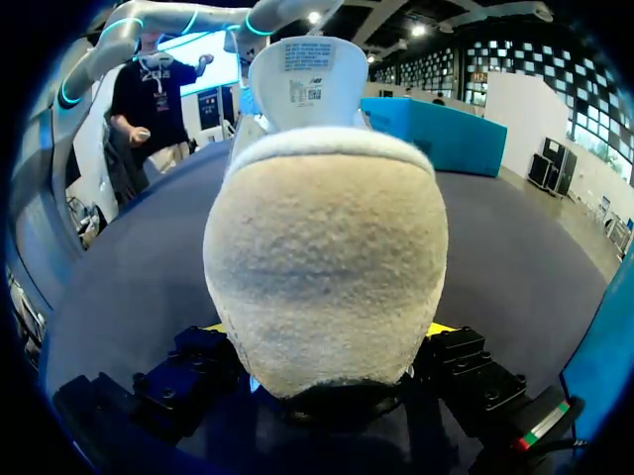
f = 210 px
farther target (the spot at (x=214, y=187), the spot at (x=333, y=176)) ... The spot at (x=214, y=187)
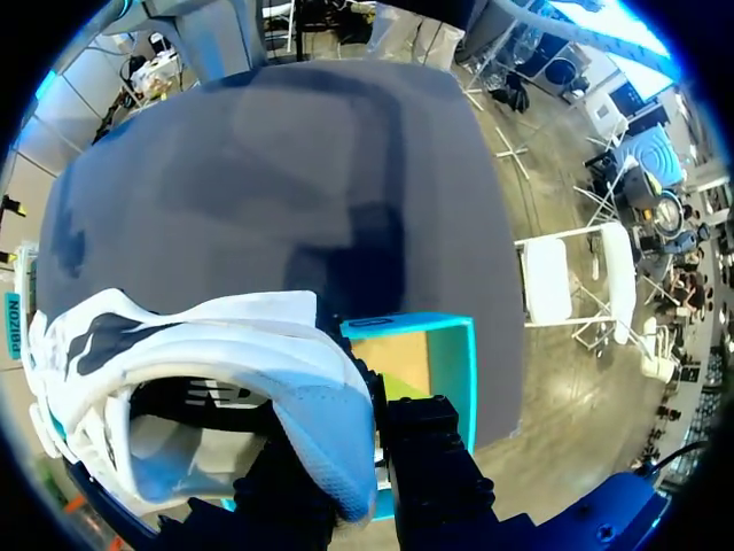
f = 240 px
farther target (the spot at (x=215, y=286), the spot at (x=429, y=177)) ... The spot at (x=429, y=177)
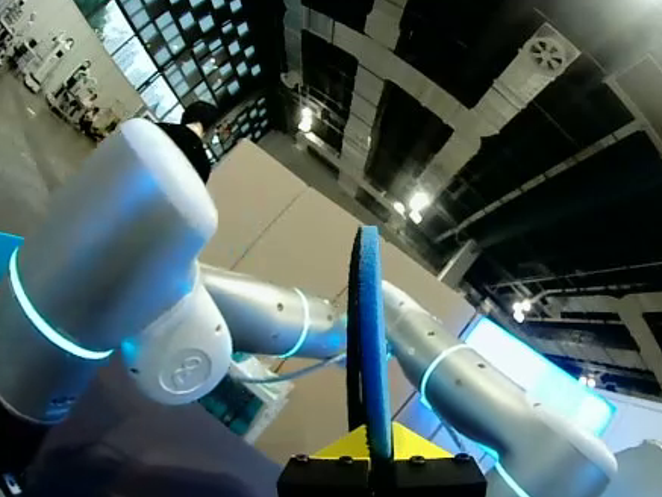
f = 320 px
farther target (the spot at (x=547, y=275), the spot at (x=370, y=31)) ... The spot at (x=547, y=275)
